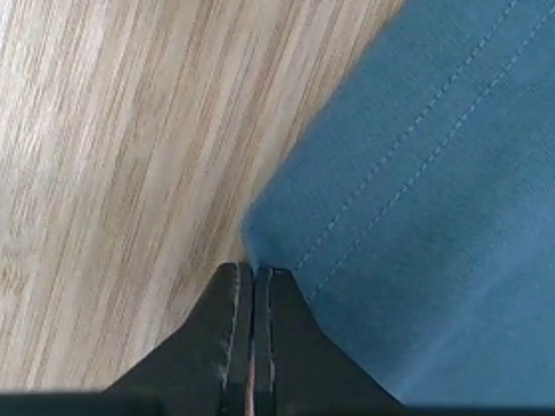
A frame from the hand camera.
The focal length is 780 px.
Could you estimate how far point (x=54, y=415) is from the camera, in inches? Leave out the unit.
1.4
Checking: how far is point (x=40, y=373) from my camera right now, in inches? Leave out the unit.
6.0
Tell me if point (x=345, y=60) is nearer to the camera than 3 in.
No.
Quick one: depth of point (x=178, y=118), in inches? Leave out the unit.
5.4
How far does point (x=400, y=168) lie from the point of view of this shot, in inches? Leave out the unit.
5.7
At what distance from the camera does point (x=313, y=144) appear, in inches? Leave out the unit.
5.6
